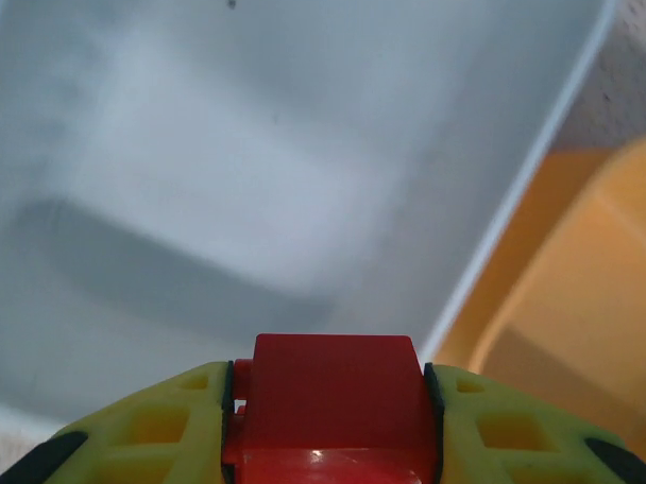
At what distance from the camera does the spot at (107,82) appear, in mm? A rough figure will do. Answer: 159 millimetres
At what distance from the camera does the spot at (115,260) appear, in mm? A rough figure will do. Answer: 177 millimetres
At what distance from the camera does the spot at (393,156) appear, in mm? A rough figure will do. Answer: 198 millimetres
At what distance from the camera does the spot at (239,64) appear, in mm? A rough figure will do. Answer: 172 millimetres
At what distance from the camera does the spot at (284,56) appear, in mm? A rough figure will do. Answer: 176 millimetres
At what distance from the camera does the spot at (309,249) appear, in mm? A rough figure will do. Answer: 199 millimetres
